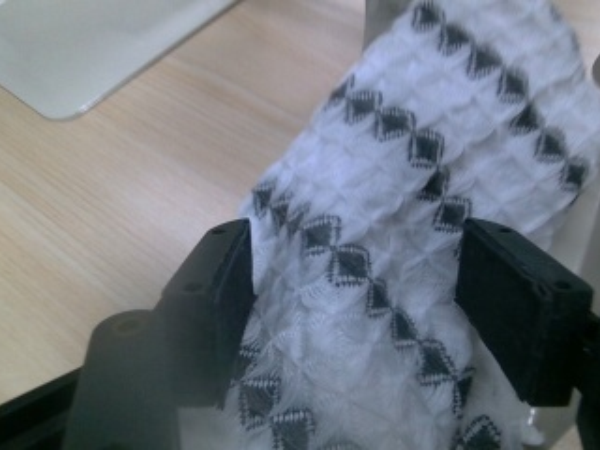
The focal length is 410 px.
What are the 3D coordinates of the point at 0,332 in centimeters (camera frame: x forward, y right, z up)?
(11.8, -8.4, -3.0)

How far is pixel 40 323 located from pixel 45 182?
0.164 feet

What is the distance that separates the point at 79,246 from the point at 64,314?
2.2cm

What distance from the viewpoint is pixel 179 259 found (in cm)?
12.8

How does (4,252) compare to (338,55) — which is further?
(338,55)

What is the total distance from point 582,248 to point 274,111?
119mm

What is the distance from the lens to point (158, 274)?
0.413 ft

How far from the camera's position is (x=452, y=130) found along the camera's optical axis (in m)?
0.09

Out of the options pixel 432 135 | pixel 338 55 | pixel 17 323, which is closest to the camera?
pixel 432 135

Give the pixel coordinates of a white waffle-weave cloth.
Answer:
[409, 188]

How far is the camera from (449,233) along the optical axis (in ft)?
0.31

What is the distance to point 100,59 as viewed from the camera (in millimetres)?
171

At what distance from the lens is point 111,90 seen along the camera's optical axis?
0.534 ft

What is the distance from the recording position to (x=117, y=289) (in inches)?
4.87

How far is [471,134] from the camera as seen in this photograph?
9.5 centimetres

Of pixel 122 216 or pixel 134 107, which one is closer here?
pixel 122 216

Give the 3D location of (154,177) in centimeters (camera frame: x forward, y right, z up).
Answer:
(14.3, -5.0, 1.7)
